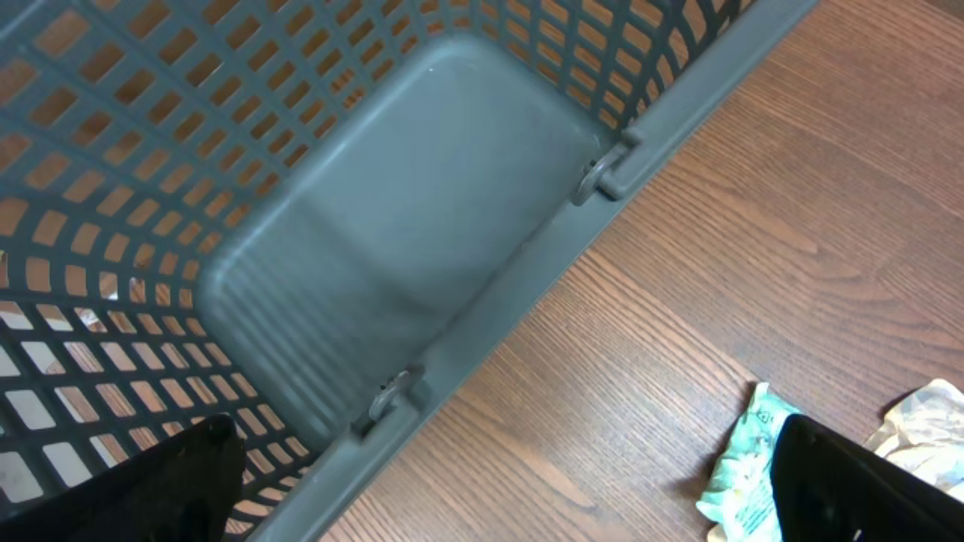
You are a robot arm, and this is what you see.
[INFO] the basket at x=378, y=226 distance from viewpoint: 43.7 centimetres
[INFO] the basket at x=378, y=226 horizontal offset from tool tip: 9.5 centimetres left
